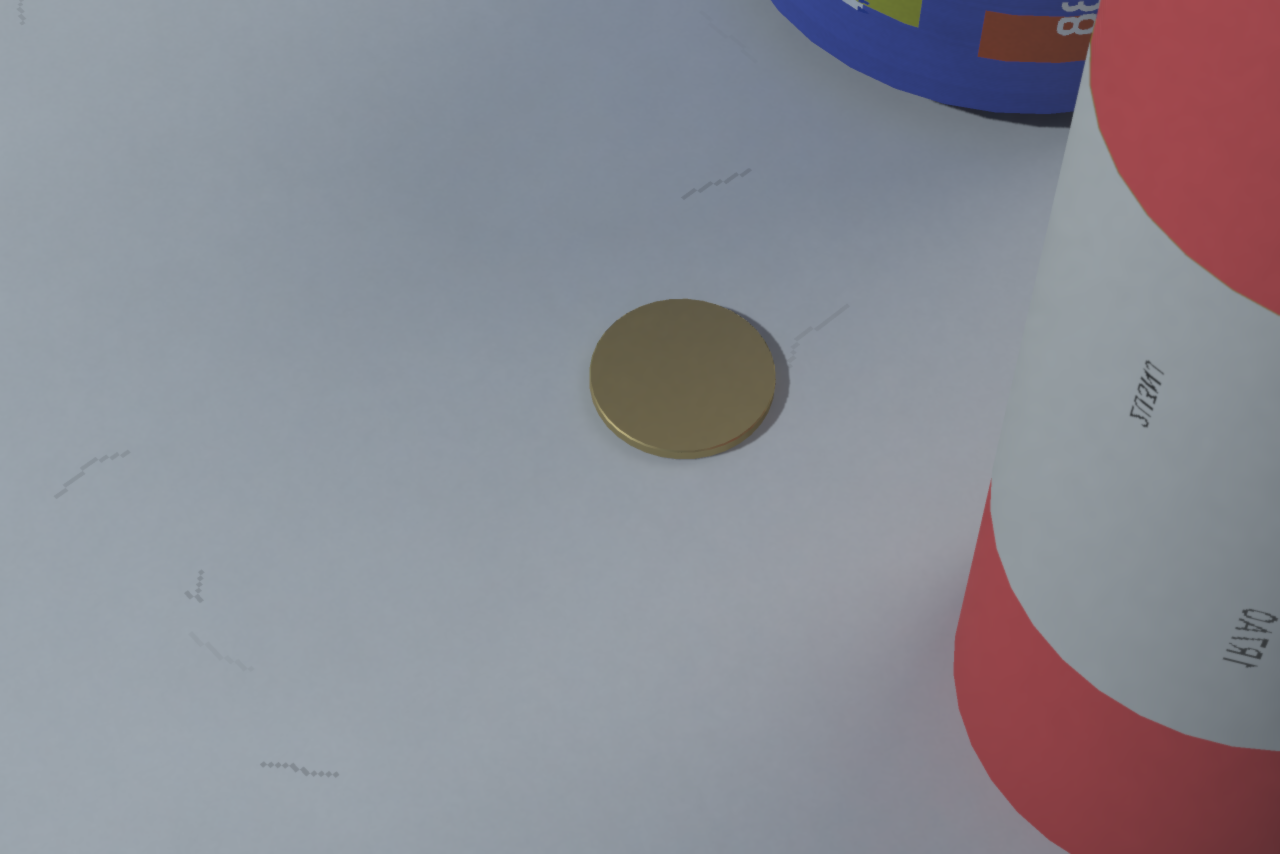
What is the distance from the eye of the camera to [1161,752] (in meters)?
0.298

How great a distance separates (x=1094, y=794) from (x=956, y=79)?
114mm

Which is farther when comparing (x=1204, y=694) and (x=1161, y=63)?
(x=1204, y=694)

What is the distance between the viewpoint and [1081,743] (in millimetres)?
307

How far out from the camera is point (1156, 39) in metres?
0.224

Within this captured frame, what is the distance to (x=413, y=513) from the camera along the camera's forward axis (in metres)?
0.354

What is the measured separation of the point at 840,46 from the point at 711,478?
0.235ft

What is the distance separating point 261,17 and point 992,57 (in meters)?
0.110

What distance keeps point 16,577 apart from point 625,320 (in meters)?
0.089

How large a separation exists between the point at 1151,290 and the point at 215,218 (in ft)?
0.574

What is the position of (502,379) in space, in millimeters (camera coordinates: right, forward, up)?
(-19, 366, 6)

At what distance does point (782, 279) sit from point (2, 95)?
11.8 centimetres

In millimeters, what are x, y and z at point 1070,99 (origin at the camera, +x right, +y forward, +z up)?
(62, 382, 47)

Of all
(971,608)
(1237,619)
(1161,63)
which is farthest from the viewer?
(971,608)

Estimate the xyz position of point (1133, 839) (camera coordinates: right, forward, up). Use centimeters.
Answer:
(5.9, 31.7, -4.9)

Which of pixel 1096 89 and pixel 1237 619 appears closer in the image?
pixel 1096 89

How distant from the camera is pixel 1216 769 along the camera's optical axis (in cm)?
29.7

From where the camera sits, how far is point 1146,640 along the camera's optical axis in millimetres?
282

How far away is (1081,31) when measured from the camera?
37.0 cm

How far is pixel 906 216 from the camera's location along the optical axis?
38.2cm

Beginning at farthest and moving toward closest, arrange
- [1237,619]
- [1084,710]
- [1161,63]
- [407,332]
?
[407,332], [1084,710], [1237,619], [1161,63]

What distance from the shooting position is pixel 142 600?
0.346 m
